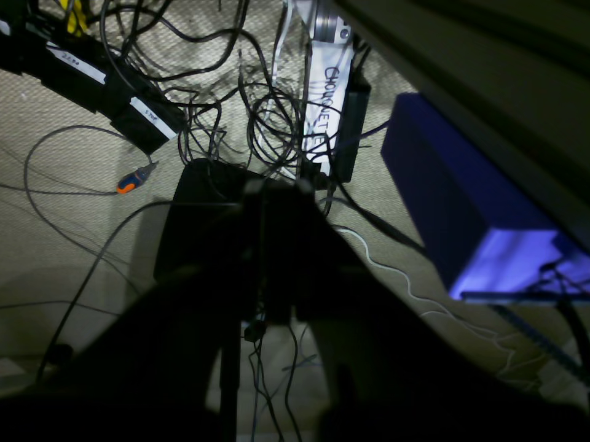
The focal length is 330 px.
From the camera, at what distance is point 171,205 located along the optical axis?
0.77 meters

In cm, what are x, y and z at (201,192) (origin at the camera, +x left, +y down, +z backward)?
(20.1, -6.1, -70.8)

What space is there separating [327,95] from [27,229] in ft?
2.70

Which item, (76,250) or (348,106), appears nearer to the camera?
(348,106)

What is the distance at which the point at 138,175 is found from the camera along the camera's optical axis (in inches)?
29.12

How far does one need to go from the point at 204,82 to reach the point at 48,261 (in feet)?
2.30

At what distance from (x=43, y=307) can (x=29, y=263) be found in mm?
214

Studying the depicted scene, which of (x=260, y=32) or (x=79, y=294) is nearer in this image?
(x=260, y=32)

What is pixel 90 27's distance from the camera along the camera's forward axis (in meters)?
0.54

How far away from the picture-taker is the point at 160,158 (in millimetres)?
718

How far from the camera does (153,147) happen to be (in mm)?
666

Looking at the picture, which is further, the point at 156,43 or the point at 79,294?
the point at 79,294

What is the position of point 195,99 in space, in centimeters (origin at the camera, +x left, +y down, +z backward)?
(19.7, -23.9, -64.9)

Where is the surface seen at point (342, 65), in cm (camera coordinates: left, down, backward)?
(-8.1, -27.2, -59.0)

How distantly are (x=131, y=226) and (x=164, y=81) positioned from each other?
386 millimetres

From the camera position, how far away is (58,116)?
65.6 cm

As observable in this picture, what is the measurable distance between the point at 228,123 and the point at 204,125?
0.162 feet

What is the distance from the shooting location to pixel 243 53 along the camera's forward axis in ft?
1.98

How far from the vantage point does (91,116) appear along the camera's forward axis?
659 millimetres

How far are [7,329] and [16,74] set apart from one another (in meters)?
0.95

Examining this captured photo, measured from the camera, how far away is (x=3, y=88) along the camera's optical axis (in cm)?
61.5
